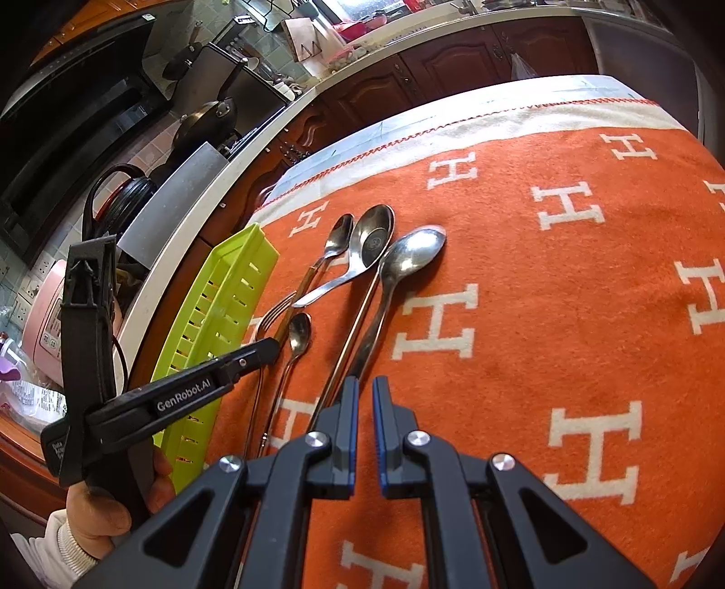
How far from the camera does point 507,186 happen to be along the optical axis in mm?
169

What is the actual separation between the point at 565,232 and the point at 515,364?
0.088 meters

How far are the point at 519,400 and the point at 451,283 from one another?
0.079 m

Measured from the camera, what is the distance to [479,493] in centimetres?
6.2

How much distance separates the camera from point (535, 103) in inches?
8.08

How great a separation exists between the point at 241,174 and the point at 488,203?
0.585 meters

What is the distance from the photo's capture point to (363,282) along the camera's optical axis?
200 mm

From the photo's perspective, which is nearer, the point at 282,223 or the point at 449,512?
the point at 449,512

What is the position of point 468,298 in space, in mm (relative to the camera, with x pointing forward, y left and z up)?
(146, -58, 8)

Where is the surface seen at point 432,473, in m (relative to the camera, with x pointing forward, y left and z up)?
(0.063, -0.018, -0.043)

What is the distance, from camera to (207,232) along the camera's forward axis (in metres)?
0.476

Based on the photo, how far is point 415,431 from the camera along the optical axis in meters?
0.082

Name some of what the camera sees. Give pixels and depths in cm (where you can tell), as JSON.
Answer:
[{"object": "fork", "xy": [272, 312], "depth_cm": 24.7}, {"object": "long spoon", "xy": [408, 258], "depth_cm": 17.4}, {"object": "pink appliance", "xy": [45, 326]}, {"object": "tray", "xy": [226, 290], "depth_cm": 24.2}]

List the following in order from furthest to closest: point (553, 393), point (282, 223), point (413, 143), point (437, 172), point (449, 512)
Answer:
point (282, 223), point (413, 143), point (437, 172), point (553, 393), point (449, 512)

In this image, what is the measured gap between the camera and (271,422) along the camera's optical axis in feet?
0.585

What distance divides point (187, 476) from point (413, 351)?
9.03 inches

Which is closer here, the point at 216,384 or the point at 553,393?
the point at 553,393

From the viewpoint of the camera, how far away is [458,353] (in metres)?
0.134
